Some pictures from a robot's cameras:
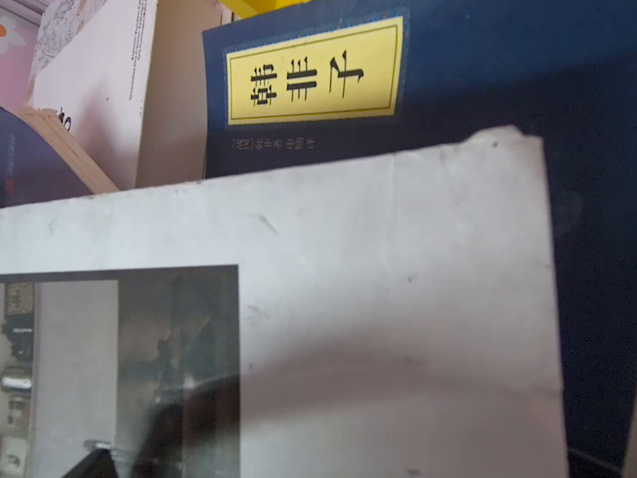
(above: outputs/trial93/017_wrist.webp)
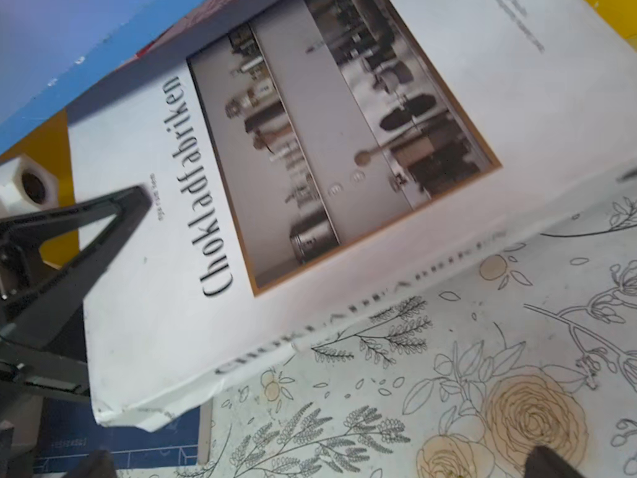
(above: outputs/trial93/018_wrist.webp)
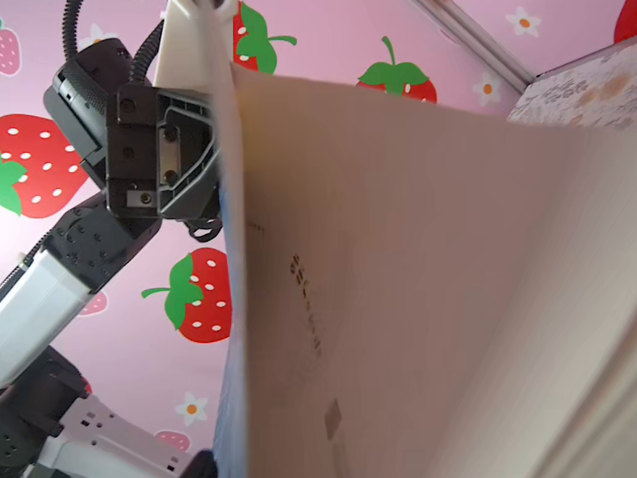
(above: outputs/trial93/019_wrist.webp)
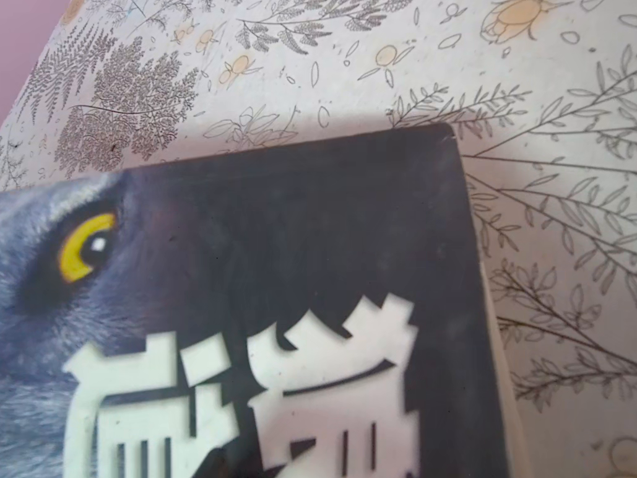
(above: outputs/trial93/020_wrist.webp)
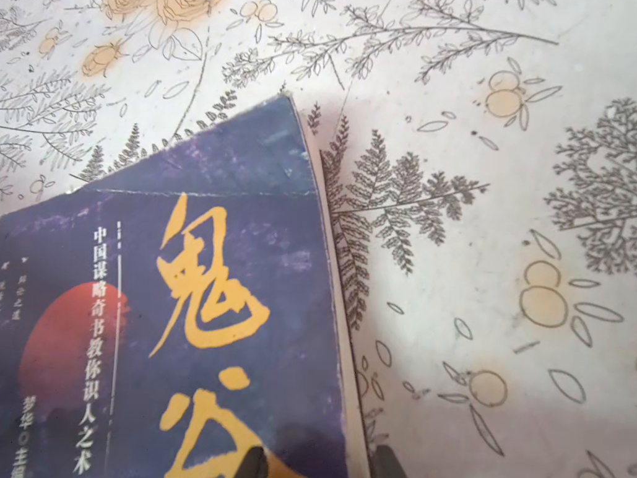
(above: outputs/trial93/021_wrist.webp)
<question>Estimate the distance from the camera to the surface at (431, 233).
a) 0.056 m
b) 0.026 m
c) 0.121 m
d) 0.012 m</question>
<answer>c) 0.121 m</answer>
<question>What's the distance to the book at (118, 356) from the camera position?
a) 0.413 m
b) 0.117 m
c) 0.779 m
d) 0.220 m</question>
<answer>b) 0.117 m</answer>
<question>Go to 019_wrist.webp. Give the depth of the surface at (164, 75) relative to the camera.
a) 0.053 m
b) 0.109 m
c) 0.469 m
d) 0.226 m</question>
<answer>d) 0.226 m</answer>
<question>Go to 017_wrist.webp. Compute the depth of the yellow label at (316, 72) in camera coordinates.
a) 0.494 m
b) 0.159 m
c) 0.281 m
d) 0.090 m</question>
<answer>b) 0.159 m</answer>
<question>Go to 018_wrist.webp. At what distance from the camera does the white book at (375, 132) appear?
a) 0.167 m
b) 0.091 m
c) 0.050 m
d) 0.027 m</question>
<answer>a) 0.167 m</answer>
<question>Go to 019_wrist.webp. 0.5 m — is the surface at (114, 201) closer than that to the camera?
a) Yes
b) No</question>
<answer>a) Yes</answer>
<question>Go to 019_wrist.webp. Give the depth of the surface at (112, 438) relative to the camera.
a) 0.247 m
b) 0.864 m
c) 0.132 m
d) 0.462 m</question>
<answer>d) 0.462 m</answer>
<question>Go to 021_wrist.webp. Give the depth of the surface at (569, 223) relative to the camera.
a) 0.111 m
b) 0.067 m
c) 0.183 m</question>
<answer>a) 0.111 m</answer>
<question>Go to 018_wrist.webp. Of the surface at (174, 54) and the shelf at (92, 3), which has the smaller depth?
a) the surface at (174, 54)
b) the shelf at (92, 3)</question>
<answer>b) the shelf at (92, 3)</answer>
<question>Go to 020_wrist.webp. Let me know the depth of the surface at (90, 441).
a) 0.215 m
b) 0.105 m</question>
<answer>b) 0.105 m</answer>
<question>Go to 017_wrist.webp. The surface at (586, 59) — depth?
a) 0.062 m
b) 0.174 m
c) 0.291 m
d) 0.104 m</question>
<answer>d) 0.104 m</answer>
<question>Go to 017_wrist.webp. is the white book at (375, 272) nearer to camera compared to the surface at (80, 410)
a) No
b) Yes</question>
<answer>b) Yes</answer>
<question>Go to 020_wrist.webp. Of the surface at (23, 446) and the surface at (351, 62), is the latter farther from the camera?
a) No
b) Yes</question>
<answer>b) Yes</answer>
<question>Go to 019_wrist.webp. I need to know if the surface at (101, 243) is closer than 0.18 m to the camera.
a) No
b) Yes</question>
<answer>a) No</answer>
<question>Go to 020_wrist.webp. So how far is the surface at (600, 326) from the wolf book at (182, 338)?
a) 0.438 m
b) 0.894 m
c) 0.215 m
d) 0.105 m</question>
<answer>d) 0.105 m</answer>
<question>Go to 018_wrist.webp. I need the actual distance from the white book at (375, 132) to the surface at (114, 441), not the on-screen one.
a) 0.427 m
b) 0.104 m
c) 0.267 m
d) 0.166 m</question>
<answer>c) 0.267 m</answer>
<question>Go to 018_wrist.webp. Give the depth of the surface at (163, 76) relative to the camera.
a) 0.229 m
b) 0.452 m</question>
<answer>a) 0.229 m</answer>
